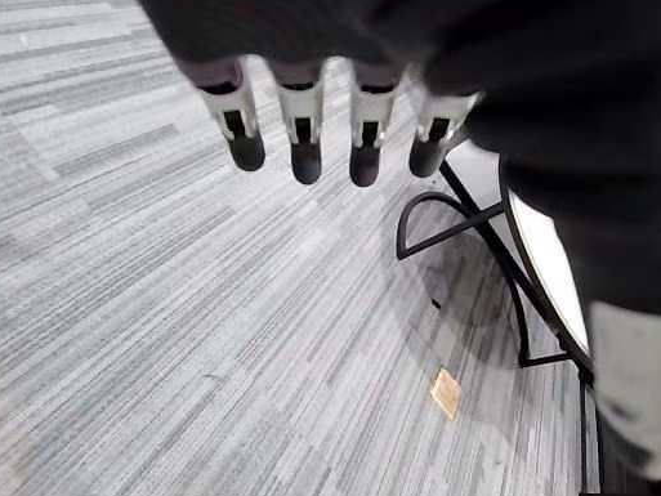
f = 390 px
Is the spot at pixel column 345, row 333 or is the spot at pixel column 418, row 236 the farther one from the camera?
spot at pixel column 418, row 236
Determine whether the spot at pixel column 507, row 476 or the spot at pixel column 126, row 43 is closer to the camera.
spot at pixel column 126, row 43
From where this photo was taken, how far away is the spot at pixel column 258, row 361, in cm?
67.9
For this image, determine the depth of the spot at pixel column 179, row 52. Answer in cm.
8.3
